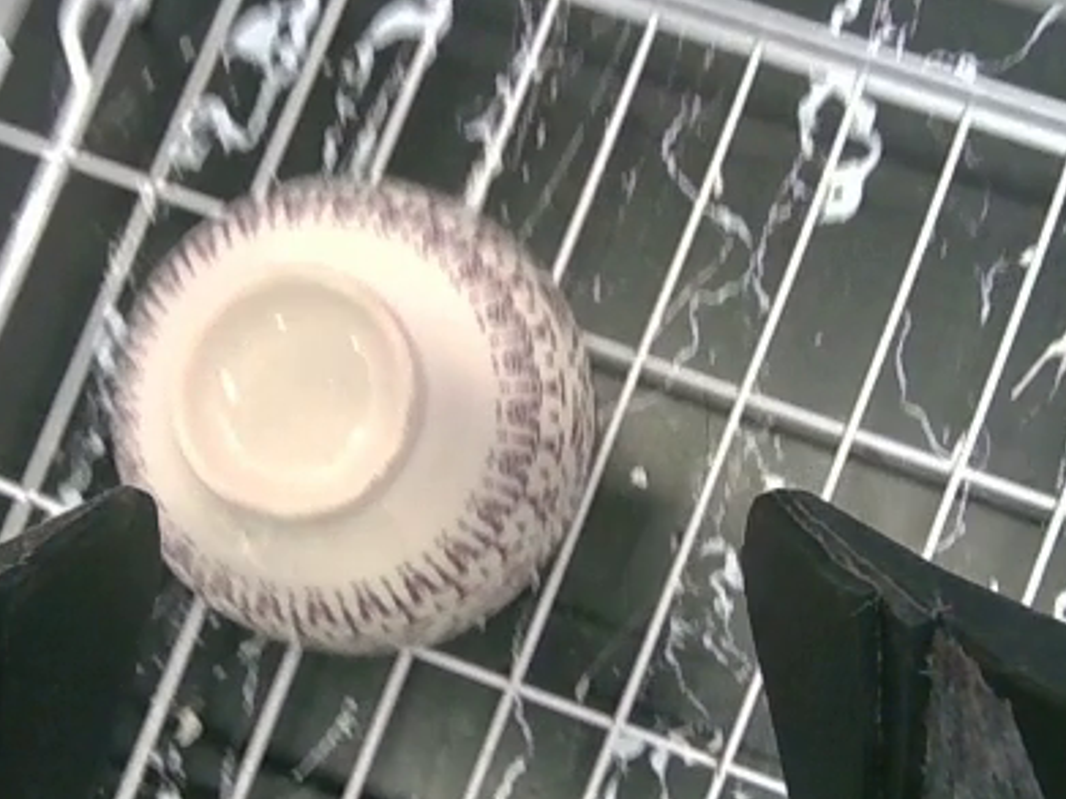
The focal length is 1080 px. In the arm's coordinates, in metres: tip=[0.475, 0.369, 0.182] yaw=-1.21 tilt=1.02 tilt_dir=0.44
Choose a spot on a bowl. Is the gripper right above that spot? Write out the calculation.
Bowl: pixel (358, 418)
Where the gripper would land: (503, 516)
Gap right in the picture ~ -0.025 m
Gap up in the picture ~ 0.018 m
Picture right, in the arm's axes = (cos(yaw), sin(yaw)) = (cos(-1.21), sin(-1.21)) = (0.353, -0.936)
Picture up, in the arm's axes = (-sin(yaw), cos(yaw)) = (0.936, 0.353)
Move = gap right * picture right + gap up * picture up = -0.025 * (0.353, -0.936) + 0.018 * (0.936, 0.353) = (0.008, 0.030) m
Goal = tip + move = (0.475, 0.369) + (0.008, 0.030) = (0.483, 0.399) m
Length of the move = sqrt(0.008**2 + 0.030**2) = 0.031 m
Lined up (within 0.02 m)? 0.031 >= 0.02, so no
